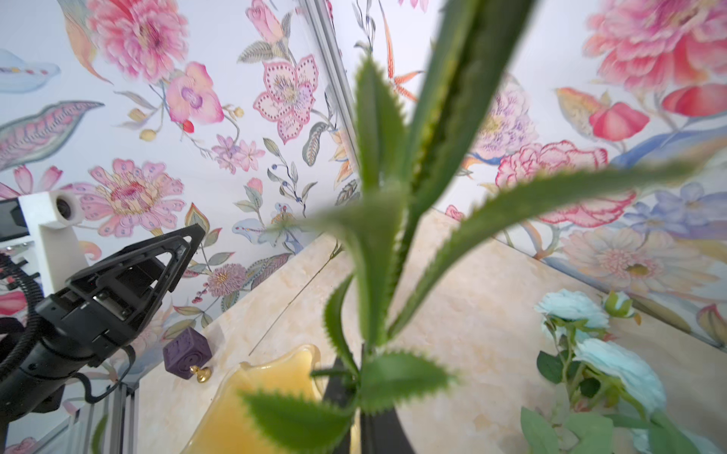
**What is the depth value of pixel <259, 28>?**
roughly 48.0 cm

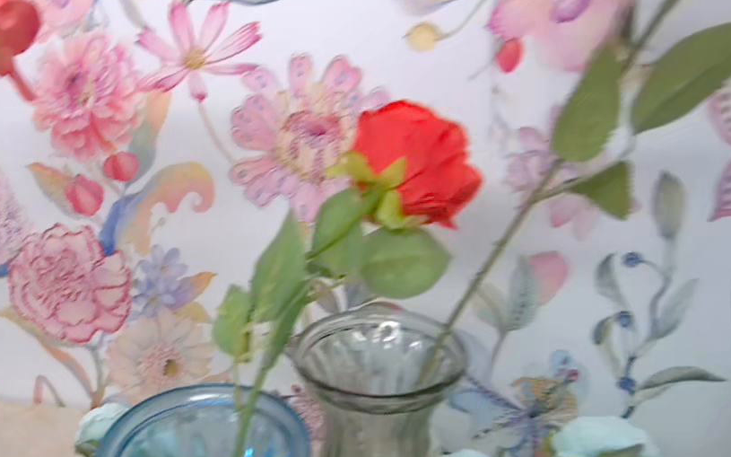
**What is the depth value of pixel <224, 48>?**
roughly 51.3 cm

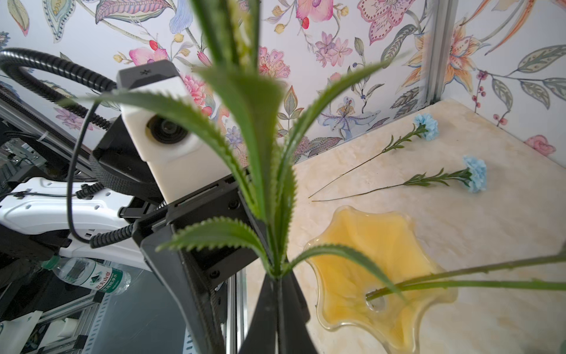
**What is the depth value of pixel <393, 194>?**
roughly 48.9 cm

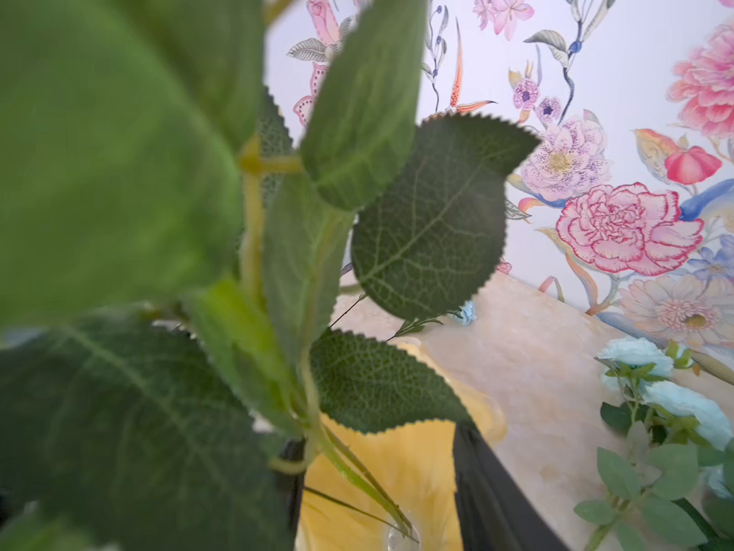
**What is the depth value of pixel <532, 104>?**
roughly 42.0 cm

